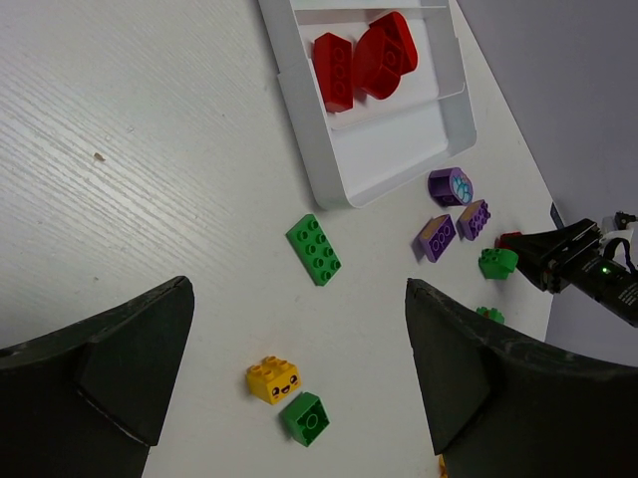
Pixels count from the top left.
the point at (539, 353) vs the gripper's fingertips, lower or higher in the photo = lower
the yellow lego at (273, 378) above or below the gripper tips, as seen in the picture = below
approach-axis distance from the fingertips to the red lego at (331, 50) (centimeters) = 28.6
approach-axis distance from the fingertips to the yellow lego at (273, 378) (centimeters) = 3.2
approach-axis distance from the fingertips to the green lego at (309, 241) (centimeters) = 15.0
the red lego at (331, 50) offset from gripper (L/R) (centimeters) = 2.2 to the right
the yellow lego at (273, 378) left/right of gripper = left
